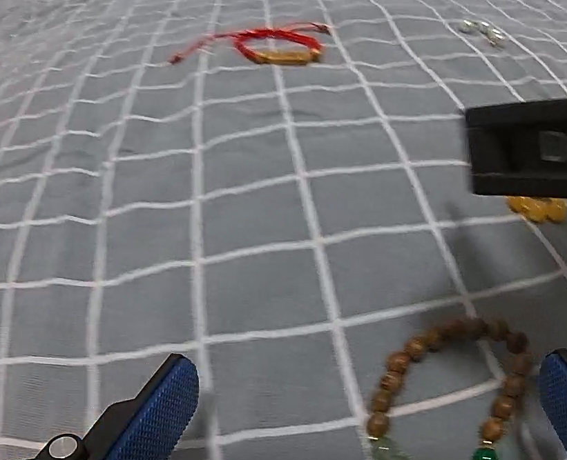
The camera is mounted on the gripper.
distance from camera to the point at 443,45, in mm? 282
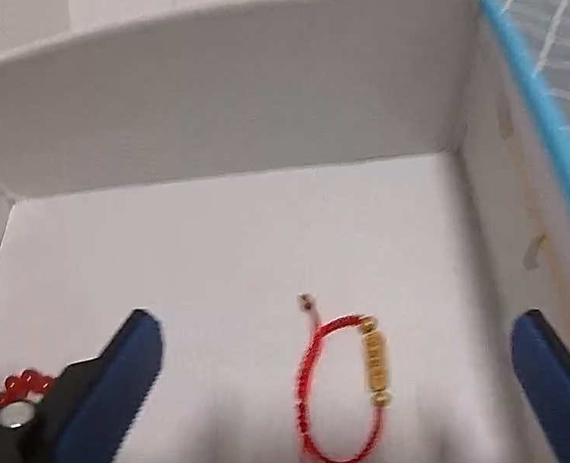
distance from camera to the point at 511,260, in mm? 197
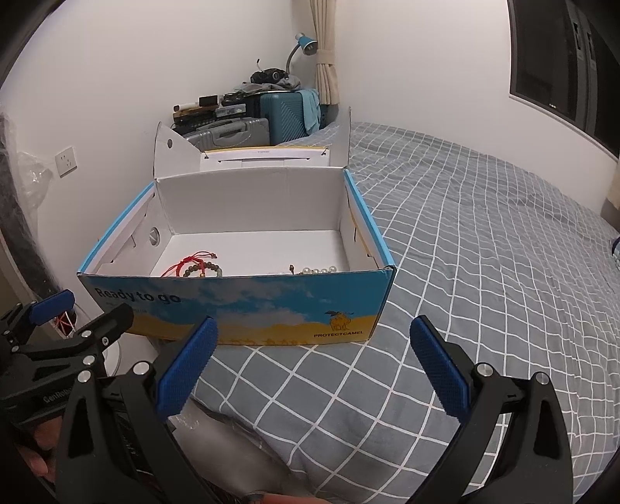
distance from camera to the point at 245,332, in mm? 233
